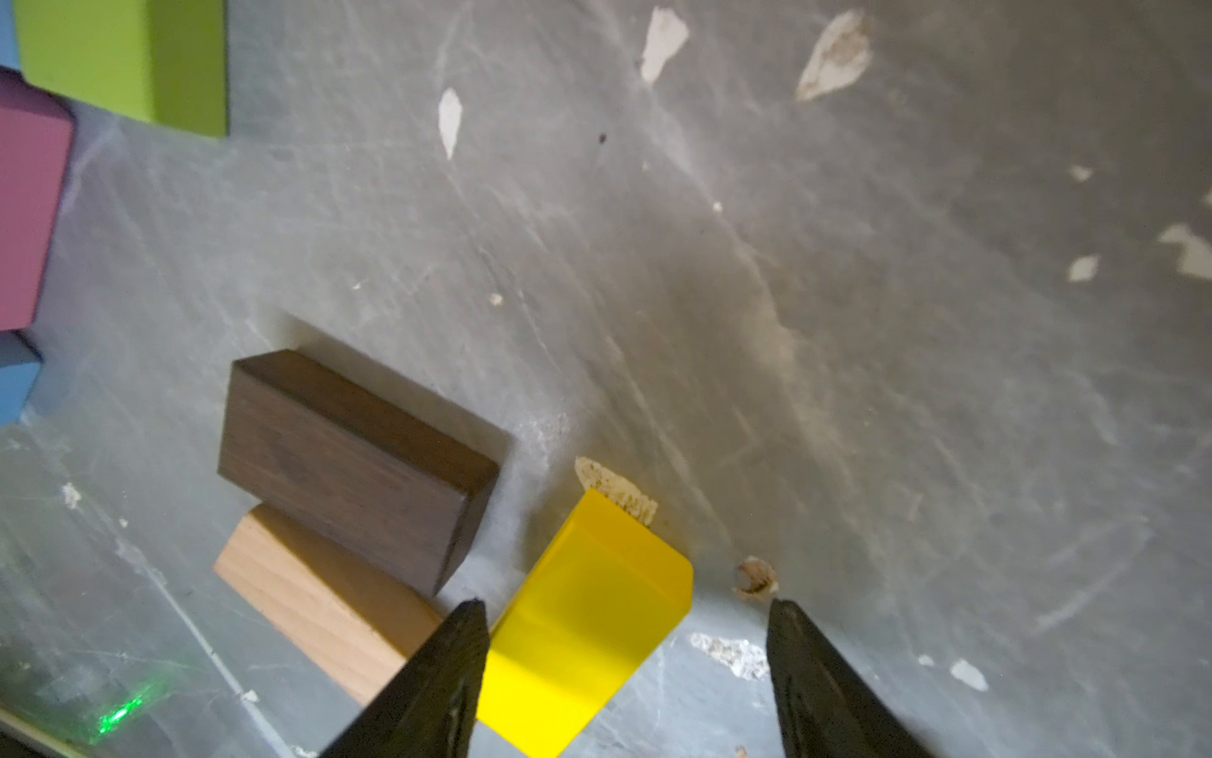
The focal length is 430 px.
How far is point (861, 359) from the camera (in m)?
0.082
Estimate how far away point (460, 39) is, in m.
0.080
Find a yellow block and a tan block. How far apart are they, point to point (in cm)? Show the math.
Yellow block: pixel (591, 623), depth: about 9.0 cm
Tan block: pixel (314, 598), depth: about 10.5 cm
Difference across the image: about 6.9 cm
Depth difference = 10.5 - 9.0 = 1.5 cm
Straight-line distance = sqrt(difference across the image^2 + depth difference^2) = sqrt(6.9^2 + 1.5^2) = 7.1 cm
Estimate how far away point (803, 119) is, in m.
0.074
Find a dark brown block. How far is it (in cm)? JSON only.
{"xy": [354, 460], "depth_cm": 9.1}
